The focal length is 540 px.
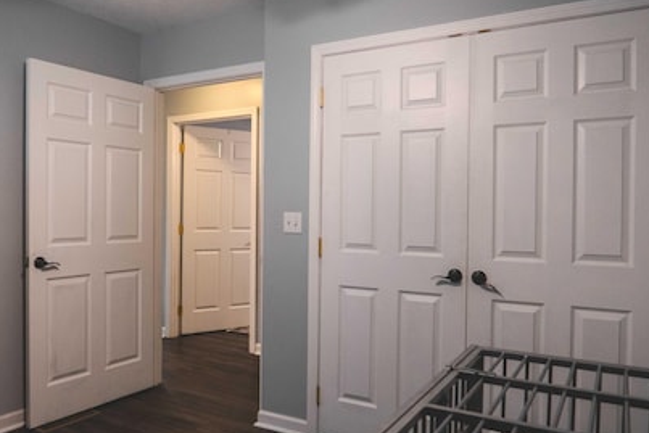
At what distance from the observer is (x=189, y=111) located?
16.1 ft

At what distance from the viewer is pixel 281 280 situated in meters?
3.06

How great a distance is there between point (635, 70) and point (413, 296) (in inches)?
53.1

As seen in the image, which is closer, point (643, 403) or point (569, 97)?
point (643, 403)

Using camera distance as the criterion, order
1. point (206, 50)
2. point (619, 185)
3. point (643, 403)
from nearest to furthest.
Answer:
point (643, 403), point (619, 185), point (206, 50)

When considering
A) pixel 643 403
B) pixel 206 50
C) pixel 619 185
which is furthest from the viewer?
pixel 206 50

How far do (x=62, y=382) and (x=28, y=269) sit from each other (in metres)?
0.69

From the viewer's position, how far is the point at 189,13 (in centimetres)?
330

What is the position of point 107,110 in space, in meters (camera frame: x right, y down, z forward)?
(-1.35, -0.66, 3.26)

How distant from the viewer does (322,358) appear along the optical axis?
9.66ft

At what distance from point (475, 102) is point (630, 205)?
30.3 inches

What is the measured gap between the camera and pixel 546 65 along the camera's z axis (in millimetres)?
2472

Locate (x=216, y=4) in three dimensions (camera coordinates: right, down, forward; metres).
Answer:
(-0.64, -1.26, 3.17)

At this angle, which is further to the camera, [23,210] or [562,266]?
[23,210]

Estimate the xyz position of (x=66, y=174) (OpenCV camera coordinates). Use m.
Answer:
(-1.50, -0.24, 3.03)

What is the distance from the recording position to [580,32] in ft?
7.91

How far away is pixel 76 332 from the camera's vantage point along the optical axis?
10.2 feet

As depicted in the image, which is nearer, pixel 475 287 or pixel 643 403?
pixel 643 403

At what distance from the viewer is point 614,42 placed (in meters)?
2.36

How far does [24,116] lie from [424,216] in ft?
7.44

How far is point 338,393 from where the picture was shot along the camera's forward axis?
291 centimetres

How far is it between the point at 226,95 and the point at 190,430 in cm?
290

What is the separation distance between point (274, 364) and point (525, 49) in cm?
205
